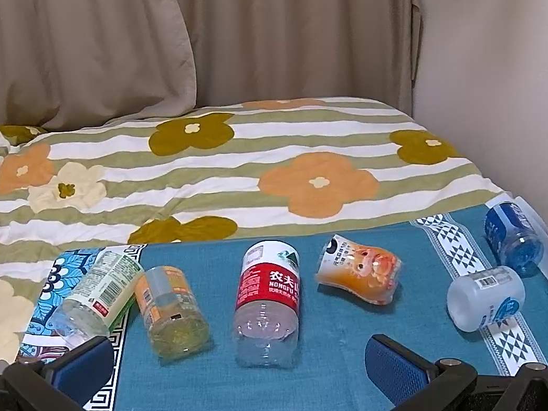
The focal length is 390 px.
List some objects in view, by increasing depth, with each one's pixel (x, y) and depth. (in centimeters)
1. clear bottle with blue label: [475, 301]; 33.7 cm
2. clear bottle with red label: [265, 328]; 34.9 cm
3. bottle with orange label: [176, 327]; 35.4 cm
4. bottle with green label: [93, 307]; 36.6 cm
5. orange snack package: [370, 273]; 38.2 cm
6. clear bottle with blue label: [516, 245]; 39.5 cm

